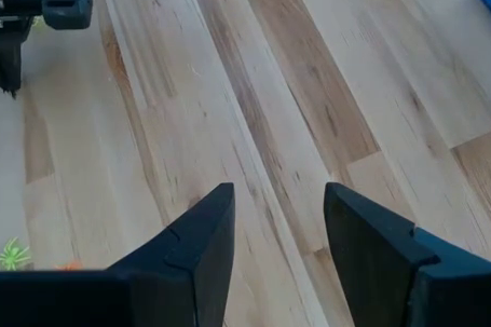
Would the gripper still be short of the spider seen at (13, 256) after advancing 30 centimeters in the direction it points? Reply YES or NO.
NO
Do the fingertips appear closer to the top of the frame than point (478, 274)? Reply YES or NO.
YES
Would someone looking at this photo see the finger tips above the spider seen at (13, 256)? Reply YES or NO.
YES
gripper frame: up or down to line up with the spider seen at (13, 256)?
down
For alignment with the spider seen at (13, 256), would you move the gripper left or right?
left
